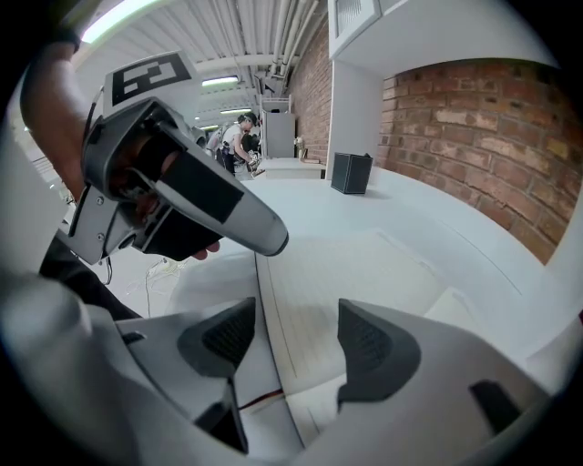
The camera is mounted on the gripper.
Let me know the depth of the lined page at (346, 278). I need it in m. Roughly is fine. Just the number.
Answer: 0.14
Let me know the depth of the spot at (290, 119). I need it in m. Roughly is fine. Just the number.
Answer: 2.05
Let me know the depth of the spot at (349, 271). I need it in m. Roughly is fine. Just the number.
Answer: 0.15
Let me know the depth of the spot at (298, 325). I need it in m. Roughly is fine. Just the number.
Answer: 0.10
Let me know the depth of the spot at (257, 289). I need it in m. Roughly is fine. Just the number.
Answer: 0.13
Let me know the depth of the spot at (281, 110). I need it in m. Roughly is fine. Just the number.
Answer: 2.40
